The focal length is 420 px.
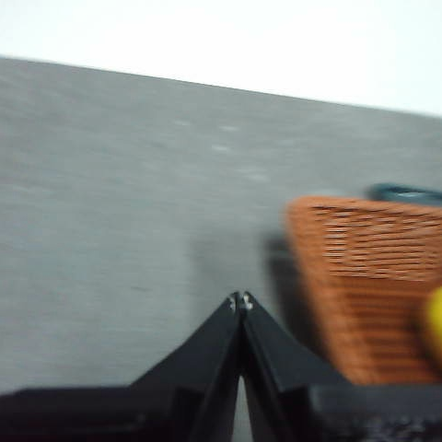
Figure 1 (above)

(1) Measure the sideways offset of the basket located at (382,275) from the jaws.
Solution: 11.5 cm right
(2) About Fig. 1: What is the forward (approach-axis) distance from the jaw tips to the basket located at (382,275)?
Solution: 18.7 cm
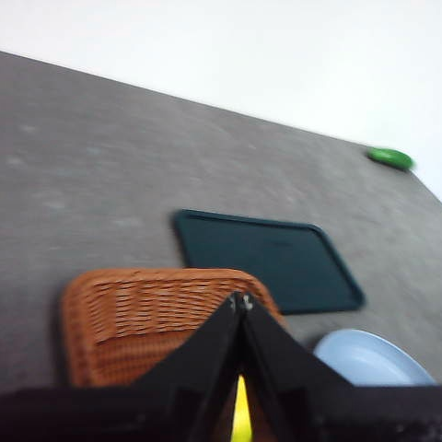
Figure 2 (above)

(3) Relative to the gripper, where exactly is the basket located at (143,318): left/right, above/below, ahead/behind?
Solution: 8.7 cm left, then 14.1 cm down, then 20.7 cm forward
